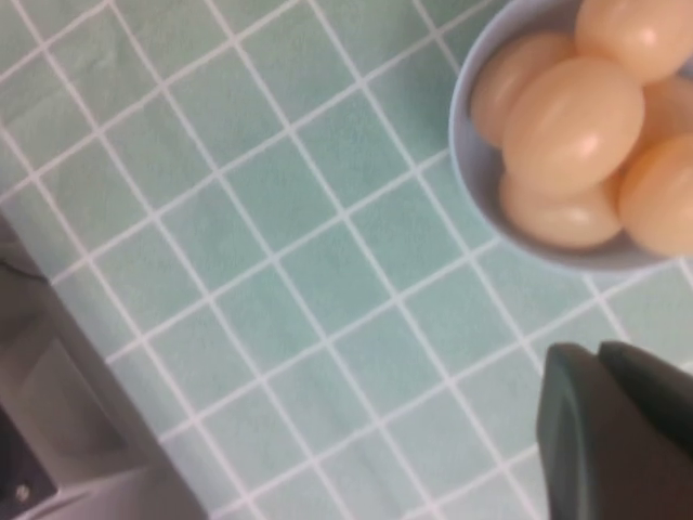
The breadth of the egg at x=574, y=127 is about 42 millimetres.
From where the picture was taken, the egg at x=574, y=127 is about 223 millimetres away.
